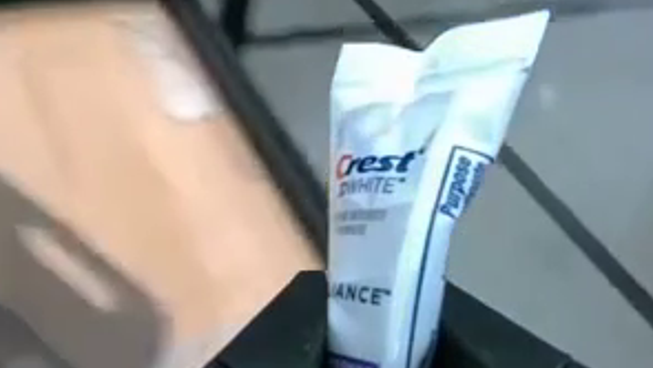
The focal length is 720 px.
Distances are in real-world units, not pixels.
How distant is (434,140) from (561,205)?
1711mm

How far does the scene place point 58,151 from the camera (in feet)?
1.398

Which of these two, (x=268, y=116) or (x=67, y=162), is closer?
(x=67, y=162)

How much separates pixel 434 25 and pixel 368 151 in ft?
7.250

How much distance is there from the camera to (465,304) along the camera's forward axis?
90 mm

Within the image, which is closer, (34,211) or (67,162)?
(34,211)

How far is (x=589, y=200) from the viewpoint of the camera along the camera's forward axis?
1744mm

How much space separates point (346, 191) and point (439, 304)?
0.73 inches

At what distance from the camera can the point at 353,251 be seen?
0.087 metres

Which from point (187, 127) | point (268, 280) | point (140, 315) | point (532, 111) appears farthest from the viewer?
point (532, 111)

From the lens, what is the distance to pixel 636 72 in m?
2.242

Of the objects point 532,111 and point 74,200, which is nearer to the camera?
point 74,200

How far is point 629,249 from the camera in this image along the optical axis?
1643 millimetres

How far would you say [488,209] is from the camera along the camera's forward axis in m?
1.663

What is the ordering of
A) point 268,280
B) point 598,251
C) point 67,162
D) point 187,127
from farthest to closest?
point 598,251
point 187,127
point 67,162
point 268,280

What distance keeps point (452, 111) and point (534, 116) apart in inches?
77.31

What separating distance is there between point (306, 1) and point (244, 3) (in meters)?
1.718

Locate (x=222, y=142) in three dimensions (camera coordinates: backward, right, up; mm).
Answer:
(-461, -68, 26)

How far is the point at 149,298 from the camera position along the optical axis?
0.269 meters

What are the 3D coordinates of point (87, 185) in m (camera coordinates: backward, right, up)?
(-0.412, -0.139, -0.001)

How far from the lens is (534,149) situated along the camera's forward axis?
1.857m

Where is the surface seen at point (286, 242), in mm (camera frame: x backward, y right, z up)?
(-409, -23, -33)

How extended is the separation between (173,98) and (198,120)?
27 millimetres
